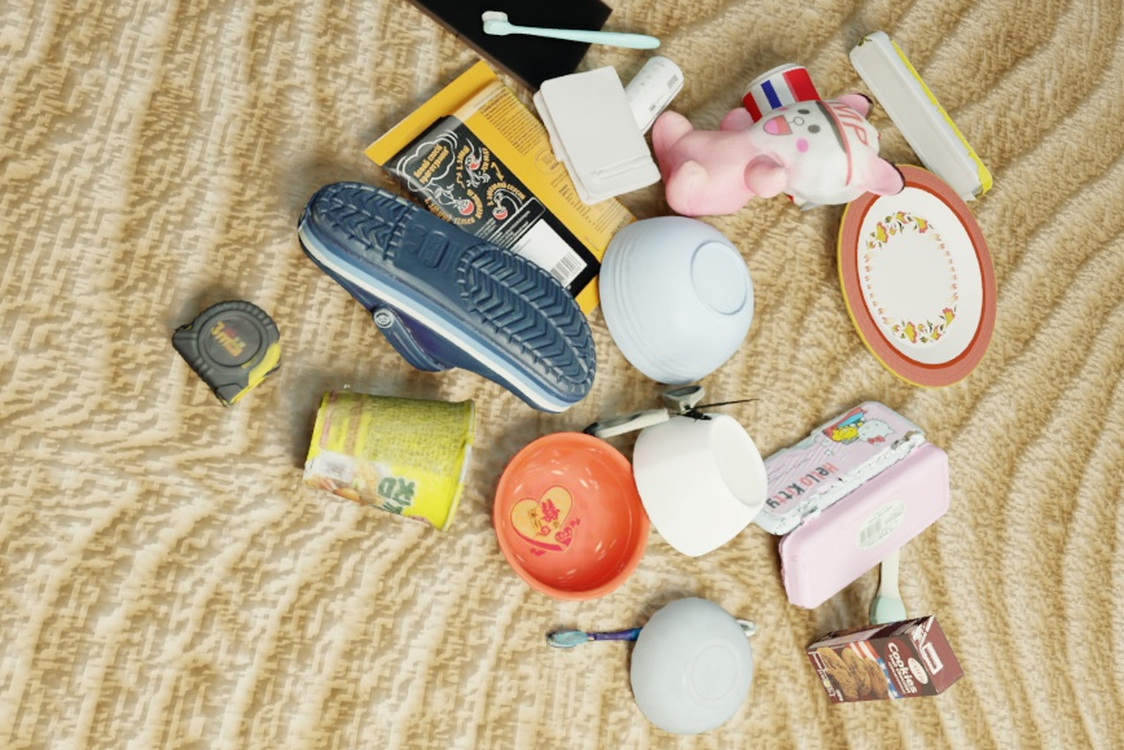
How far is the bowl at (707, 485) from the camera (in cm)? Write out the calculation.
Endpoints: (693, 418), (693, 557)
True span ≈ 11.3 cm
Span in the image = 557 - 418 = 139 px
Focal length ≈ 1190 px
Distance = focal length * true span / span in the image = 1190 * 11.3 / 139 = 96.7 cm
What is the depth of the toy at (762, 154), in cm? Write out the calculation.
Endpoints: (657, 167), (879, 143)
True span ≈ 20.2 cm
Span in the image = sqrt((879 - 657)^2 + (167 - 143)^2) = 223 px
Distance = focal length * true span / span in the image = 1190 * 20.2 / 223 = 107.8 cm
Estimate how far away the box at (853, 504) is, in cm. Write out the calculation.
Endpoints: (780, 569), (947, 456)
True span ≈ 18.1 cm
Span in the image = sqrt((947 - 780)^2 + (569 - 456)^2) = 202 px
Distance = focal length * true span / span in the image = 1190 * 18.1 / 202 = 106.6 cm
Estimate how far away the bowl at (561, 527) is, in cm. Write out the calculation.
Endpoints: (570, 432), (570, 600)
True span ≈ 13.2 cm
Span in the image = 600 - 432 = 168 px
Distance = focal length * true span / span in the image = 1190 * 13.2 / 168 = 93.5 cm
